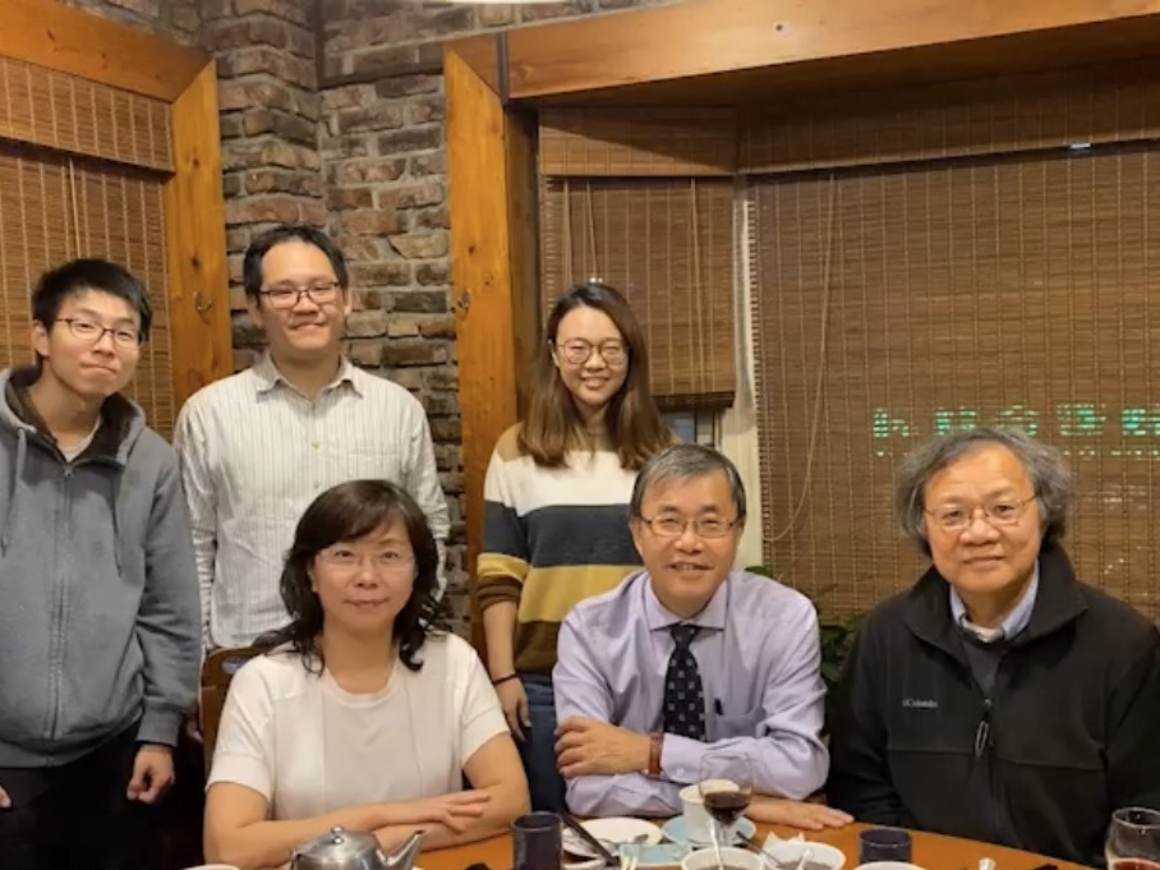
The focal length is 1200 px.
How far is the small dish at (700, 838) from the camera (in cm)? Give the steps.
Endpoints: (664, 840), (755, 827)
True size ≈ 14.7 cm
Apparent size = sqrt((755 - 664)^2 + (840 - 827)^2) = 92 px
Distance = focal length * true size / apparent size = 1200 * 14.7 / 92 = 191.7 cm
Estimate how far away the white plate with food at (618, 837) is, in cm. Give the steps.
Endpoints: (563, 838), (662, 834)
True size ≈ 15.8 cm
Apparent size = sqrt((662 - 563)^2 + (838 - 834)^2) = 99 px
Distance = focal length * true size / apparent size = 1200 * 15.8 / 99 = 191.5 cm
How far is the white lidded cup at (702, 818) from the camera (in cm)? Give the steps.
Endpoints: (709, 780), (709, 843)
True size ≈ 9.9 cm
Apparent size = 843 - 780 = 63 px
Distance = focal length * true size / apparent size = 1200 * 9.9 / 63 = 188.6 cm
